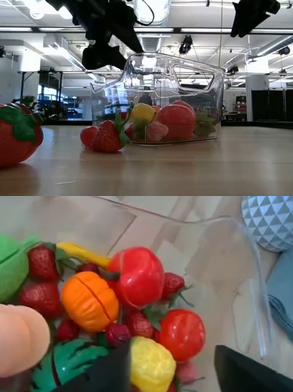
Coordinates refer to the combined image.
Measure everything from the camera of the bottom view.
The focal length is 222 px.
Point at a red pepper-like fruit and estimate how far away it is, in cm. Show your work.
Pixel: (138, 275)
Edges: (127, 249), (148, 303)
Size in the image = sqrt((148 - 127)**2 + (303 - 249)**2) = 58 px
Physical size ~ 5.3 cm
Distance = focal length * physical size / size in the image = 222 * 5.3 / 58 = 20.3 cm
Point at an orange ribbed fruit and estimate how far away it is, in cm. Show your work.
Pixel: (88, 301)
Edges: (70, 277), (108, 324)
Size in the image = sqrt((108 - 70)**2 + (324 - 277)**2) = 60 px
Physical size ~ 4.8 cm
Distance = focal length * physical size / size in the image = 222 * 4.8 / 60 = 17.8 cm
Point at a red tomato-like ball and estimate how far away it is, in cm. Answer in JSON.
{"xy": [180, 334], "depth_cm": 21.4}
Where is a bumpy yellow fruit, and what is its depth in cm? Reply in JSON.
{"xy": [151, 365], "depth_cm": 18.9}
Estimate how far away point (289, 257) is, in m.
0.39
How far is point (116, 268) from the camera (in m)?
0.20
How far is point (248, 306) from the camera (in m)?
0.33
